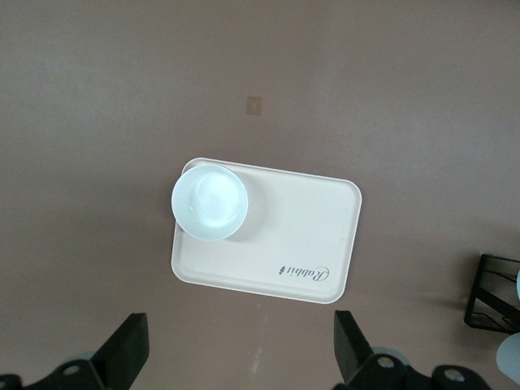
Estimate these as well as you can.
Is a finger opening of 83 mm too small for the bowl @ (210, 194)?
Yes.
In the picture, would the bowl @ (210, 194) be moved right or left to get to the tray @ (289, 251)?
Right.
